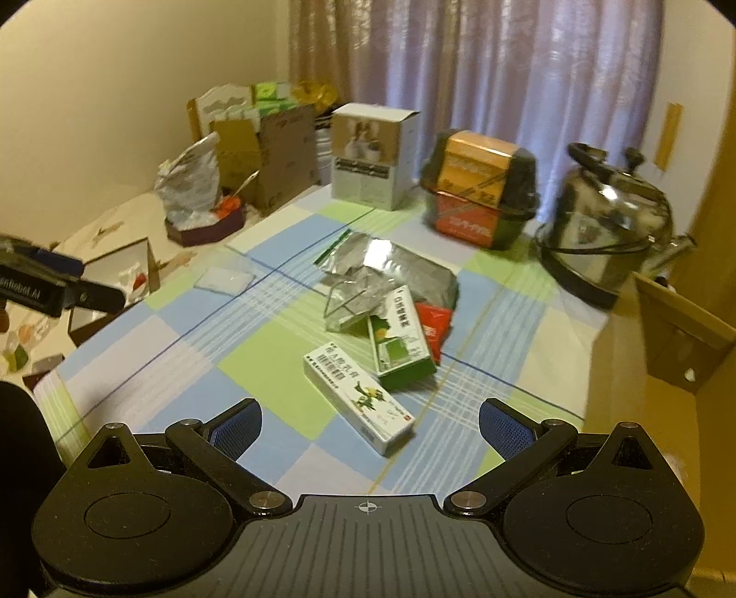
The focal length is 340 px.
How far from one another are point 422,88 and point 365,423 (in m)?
1.487

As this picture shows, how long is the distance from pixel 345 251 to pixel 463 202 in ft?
0.677

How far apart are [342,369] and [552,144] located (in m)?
1.399

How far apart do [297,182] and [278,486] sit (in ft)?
4.442

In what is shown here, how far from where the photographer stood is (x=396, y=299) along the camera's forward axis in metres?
0.389

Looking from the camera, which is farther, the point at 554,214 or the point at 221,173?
the point at 221,173

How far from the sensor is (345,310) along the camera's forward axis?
0.393 m

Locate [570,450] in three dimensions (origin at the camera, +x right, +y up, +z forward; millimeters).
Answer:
(51, -33, 73)

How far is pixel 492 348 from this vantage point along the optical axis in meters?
0.398

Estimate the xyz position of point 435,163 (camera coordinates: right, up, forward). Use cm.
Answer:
(10.7, 25.0, 50.5)

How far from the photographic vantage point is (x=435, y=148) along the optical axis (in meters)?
0.502

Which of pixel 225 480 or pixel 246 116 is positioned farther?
pixel 246 116

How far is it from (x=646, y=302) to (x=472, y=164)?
31.6 centimetres

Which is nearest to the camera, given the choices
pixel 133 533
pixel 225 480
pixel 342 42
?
pixel 133 533

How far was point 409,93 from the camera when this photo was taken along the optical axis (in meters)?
1.306

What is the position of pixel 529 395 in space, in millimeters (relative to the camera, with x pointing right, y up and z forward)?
(178, -85, 347)

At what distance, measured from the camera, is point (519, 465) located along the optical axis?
0.066 m

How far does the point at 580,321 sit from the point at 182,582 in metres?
0.527

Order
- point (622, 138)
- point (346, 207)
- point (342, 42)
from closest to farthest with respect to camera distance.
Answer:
point (346, 207) → point (622, 138) → point (342, 42)

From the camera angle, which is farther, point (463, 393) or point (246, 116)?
point (246, 116)

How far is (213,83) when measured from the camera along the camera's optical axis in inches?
53.89

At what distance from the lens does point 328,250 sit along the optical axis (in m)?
0.466

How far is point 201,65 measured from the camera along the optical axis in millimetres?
1240
